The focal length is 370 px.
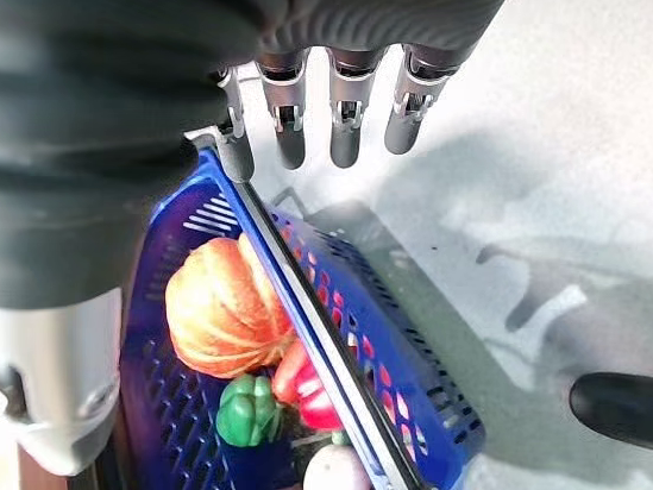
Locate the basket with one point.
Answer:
(321, 340)

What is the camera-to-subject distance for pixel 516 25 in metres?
0.634

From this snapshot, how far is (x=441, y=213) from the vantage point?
2.121ft

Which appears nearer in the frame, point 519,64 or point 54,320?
point 54,320

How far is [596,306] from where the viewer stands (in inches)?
20.33

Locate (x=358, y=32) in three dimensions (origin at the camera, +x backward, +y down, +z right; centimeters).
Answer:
(-8.2, -4.5, 0.7)

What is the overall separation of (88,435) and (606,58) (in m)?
0.722

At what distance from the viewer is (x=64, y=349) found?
0.202 ft

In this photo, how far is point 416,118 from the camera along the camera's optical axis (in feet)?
0.513

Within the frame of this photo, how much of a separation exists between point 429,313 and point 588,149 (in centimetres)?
32.5

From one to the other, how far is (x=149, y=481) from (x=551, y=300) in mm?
551

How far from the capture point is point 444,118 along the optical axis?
67.3 centimetres

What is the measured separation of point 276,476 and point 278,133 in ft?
1.544

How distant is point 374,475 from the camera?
226 mm

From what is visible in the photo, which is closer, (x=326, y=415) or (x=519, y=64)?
(x=326, y=415)

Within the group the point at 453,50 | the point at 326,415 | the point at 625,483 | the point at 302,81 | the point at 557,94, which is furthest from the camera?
the point at 557,94

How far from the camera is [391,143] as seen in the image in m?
0.174

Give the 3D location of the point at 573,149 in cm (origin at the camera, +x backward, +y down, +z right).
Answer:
(-55.9, -13.6, 35.2)
